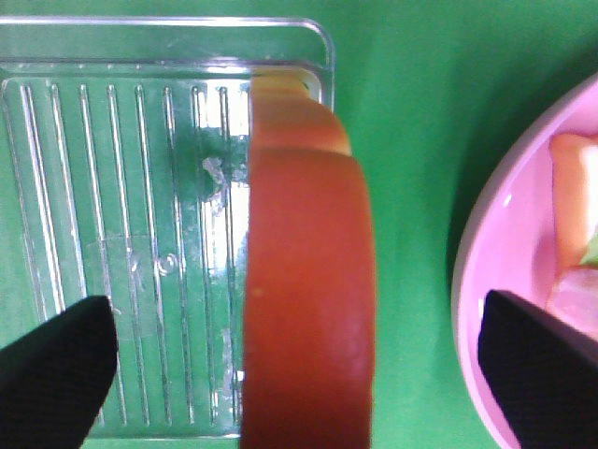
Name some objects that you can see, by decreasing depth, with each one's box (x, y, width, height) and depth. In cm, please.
- pink bowl: [452, 75, 146, 373]; 19.9 cm
- clear plastic tray: [0, 17, 335, 421]; 19.0 cm

